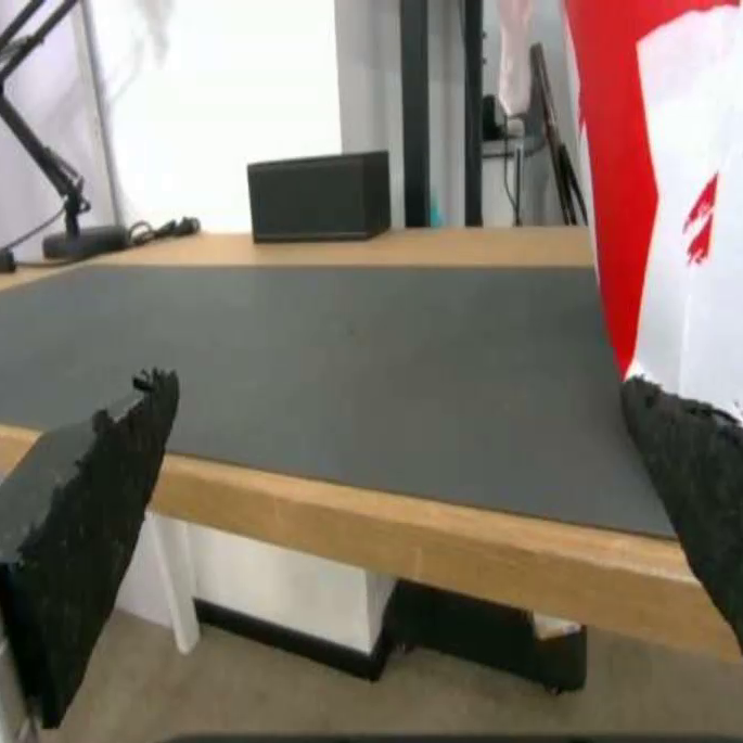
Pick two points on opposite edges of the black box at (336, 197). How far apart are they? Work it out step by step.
Real size: about 22.2 cm
Edges: (251, 205), (388, 193)
Size in pixels = sqrt((388 - 251)^2 + (205 - 193)^2) = 138 px
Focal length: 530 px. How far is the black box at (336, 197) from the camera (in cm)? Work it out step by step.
Distance = focal length * real size / size in pixels = 530 * 22.2 / 138 = 85.3 cm
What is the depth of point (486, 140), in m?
1.963
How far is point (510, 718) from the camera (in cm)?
110.4
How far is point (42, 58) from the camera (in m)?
1.094
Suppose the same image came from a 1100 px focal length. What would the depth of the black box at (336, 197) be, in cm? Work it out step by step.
Distance = focal length * real size / size in pixels = 1100 * 22.2 / 138 = 177.0 cm
